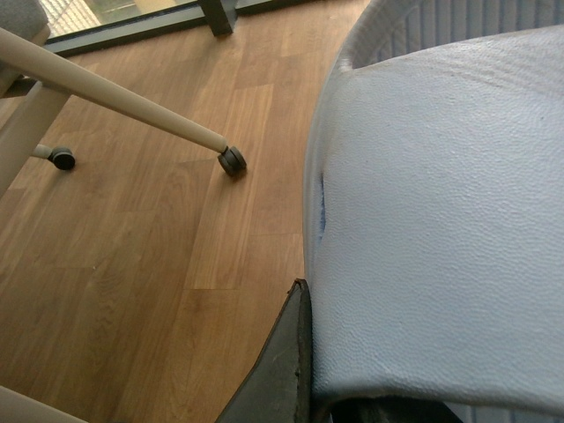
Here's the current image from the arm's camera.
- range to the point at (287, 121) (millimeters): 756
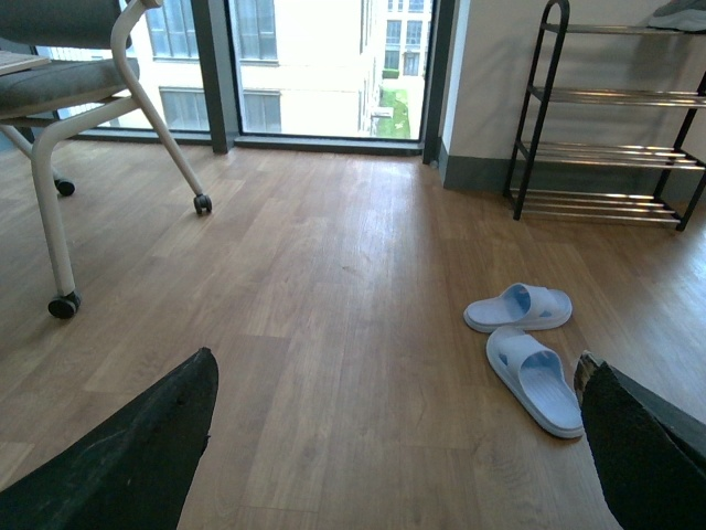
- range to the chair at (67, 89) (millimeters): 869
